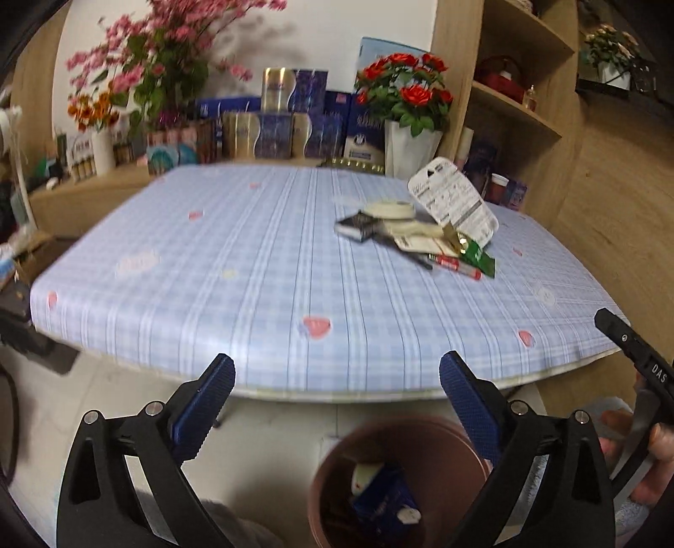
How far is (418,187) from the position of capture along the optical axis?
0.403 meters

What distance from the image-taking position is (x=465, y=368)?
8.8 centimetres

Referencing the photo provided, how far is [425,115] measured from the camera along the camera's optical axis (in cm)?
54.3

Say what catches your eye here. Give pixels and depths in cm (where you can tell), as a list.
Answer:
- white printed blister card (455, 198): 39.5 cm
- beige paper packet (426, 243): 35.8 cm
- dark blue carton (379, 502)
- blue checked cloth (261, 261): 29.3 cm
- small dark box (356, 226): 35.0 cm
- round brown plastic bin (438, 455): 33.4 cm

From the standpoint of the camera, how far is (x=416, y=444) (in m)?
0.351

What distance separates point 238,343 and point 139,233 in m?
0.271

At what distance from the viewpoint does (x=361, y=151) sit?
2.832ft

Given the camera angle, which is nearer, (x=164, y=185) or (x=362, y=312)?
(x=362, y=312)

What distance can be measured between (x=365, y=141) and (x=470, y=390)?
93.9 cm

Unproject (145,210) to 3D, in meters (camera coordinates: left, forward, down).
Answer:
(0.346, 0.370, -0.126)

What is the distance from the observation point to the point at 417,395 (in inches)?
8.40

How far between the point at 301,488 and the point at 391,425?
0.350 metres

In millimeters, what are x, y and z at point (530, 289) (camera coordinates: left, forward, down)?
(-319, 335, 15)

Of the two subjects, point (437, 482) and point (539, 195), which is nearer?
point (437, 482)

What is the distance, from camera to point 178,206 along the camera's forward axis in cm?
38.8

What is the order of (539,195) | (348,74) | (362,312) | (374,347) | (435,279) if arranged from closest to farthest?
(374,347) → (362,312) → (435,279) → (539,195) → (348,74)

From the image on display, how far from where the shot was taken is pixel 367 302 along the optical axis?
0.265m

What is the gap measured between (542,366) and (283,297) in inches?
12.59
